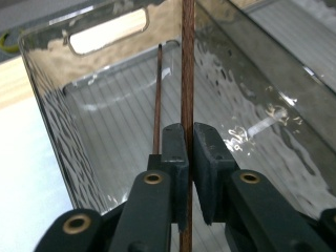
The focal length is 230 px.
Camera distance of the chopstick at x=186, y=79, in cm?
About 8.6 cm.
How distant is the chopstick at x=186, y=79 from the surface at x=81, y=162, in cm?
That's roughly 13.7 cm.
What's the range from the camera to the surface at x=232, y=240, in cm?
Its depth is about 7.0 cm.
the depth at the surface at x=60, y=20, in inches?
About 7.8 in from the camera.
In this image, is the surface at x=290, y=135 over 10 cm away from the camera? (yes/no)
yes
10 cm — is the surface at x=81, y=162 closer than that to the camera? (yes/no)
no
